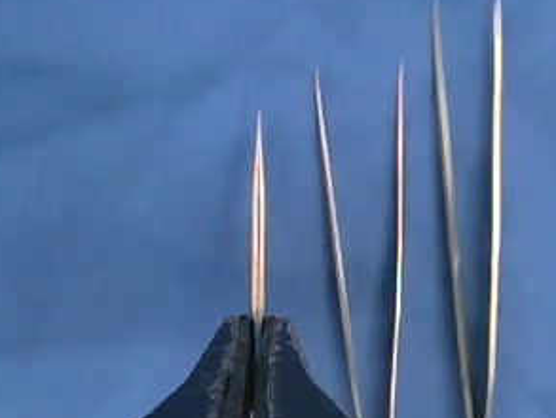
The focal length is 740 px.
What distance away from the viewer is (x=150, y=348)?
17.2 cm

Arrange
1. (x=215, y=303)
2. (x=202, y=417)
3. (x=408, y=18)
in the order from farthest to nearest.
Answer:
(x=215, y=303)
(x=408, y=18)
(x=202, y=417)

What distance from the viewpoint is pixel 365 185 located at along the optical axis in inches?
6.27

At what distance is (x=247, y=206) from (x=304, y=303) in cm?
2.7

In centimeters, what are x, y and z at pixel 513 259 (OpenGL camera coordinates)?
(5.3, -1.1, -16.6)

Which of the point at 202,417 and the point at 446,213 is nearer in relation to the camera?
the point at 202,417

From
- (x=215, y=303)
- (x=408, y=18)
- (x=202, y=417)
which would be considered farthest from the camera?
(x=215, y=303)

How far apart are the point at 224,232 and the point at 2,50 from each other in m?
0.06

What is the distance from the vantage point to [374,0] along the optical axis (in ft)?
0.48

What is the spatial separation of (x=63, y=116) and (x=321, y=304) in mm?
69

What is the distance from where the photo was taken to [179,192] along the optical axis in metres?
0.16

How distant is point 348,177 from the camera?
6.24 inches

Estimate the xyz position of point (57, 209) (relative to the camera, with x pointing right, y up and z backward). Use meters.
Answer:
(-0.047, 0.000, -0.160)

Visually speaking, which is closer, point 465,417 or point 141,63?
point 141,63

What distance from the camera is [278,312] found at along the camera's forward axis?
16.9cm

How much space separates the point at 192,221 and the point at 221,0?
4.7 cm

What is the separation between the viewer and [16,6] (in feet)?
0.48

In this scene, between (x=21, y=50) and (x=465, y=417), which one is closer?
(x=21, y=50)

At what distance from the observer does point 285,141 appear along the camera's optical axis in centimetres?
15.5

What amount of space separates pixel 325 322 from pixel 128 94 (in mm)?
67

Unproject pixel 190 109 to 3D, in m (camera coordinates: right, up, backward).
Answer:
(-0.018, 0.020, -0.153)

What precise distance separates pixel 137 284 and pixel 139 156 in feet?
0.10

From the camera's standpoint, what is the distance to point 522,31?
0.15m
